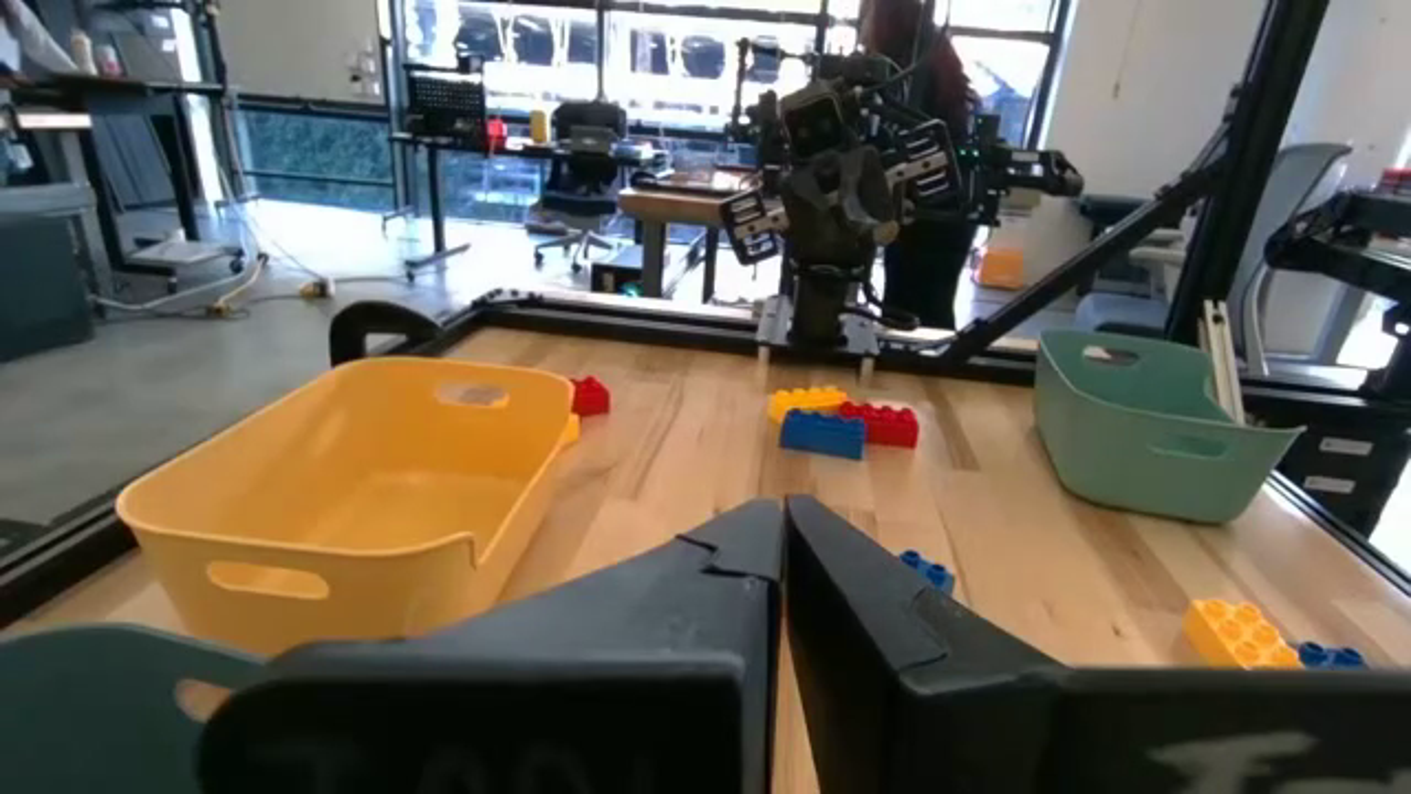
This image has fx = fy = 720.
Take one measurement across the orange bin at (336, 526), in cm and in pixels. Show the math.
Real span ≈ 21.5 cm
Edge pixels: (182, 616), (572, 397)
Apparent span = √((572 − 182)² + (616 − 397)²) = 447 px
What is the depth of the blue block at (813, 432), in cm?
54.9
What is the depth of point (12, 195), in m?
2.663
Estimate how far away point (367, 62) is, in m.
4.325
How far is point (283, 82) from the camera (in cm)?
438.9
